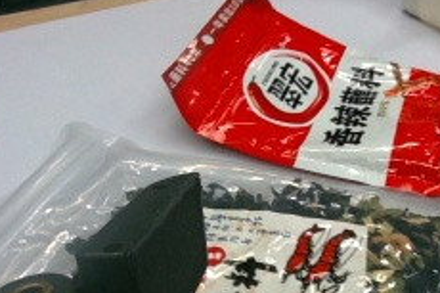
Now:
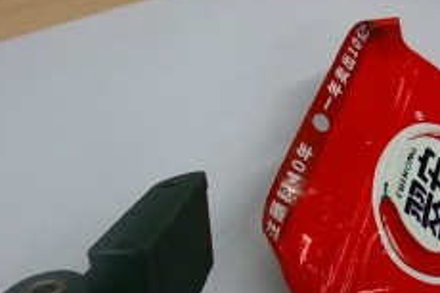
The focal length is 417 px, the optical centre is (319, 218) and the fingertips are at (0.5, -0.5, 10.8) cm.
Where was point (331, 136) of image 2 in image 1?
[215, 47]
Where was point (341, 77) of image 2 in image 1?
[223, 18]
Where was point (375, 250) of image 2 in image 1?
[242, 106]
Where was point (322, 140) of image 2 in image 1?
[208, 48]
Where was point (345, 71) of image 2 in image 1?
[226, 16]
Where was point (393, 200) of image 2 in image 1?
[258, 85]
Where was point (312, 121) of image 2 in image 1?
[201, 38]
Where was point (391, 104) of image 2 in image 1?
[260, 36]
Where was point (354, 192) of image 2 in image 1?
[230, 77]
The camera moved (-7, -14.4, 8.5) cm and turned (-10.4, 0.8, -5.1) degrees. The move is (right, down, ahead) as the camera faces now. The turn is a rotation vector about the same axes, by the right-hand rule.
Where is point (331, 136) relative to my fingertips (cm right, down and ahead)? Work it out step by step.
Same point in image 1: (215, 47)
Lens distortion: small
Without the rotation = (215, 47) rotated by (10.4, -0.8, 5.1) degrees = (219, -61)
Parallax in y = -61 − 136 = -197 px
Pixels from centre = -61 − 218 = -279 px
Depth = (focal length × move down − pixels from centre × move ahead) / parallax = (417 × (-14.4) − (-279) × 8.5) / (-197) = (-6004.8 − (-2371.5)) / (-197) = -3633.3 / (-197) = 18.4 cm
Right of the camera = (x − centre x) × depth / focal length = (331 − 319) × 18.4 / 417 = 0.5 cm
Down from the camera = (y − centre y) × depth / focal length = (136 − 218) × 18.4 / 417 = -3.6 cm
Offset = (right, down, depth) − fingertips = (0.5, -3.6, 18.4) − (0.5, -0.5, 10.8) = (0.0, -3.1, 7.6) cm
Between the fingers? no
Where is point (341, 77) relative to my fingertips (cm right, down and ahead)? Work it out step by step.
Same point in image 1: (223, 18)
Lens distortion: small
Without the rotation = (223, 18) rotated by (10.4, -0.8, 5.1) degrees = (229, -95)
Parallax in y = -95 − 77 = -172 px
Pixels from centre = -95 − 218 = -313 px
Depth = (focal length × move down − pixels from centre × move ahead) / parallax = (417 × (-14.4) − (-313) × 8.5) / (-172) = (-6004.8 − (-2660.5)) / (-172) = -3344.3 / (-172) = 19.4 cm
Right of the camera = (x − centre x) × depth / focal length = (341 − 319) × 19.4 / 417 = 1.0 cm
Down from the camera = (y − centre y) × depth / focal length = (77 − 218) × 19.4 / 417 = -6.6 cm
Offset = (right, down, depth) − fingertips = (1.0, -6.6, 19.4) − (0.5, -0.5, 10.8) = (0.5, -6.1, 8.6) cm
Between the fingers? no
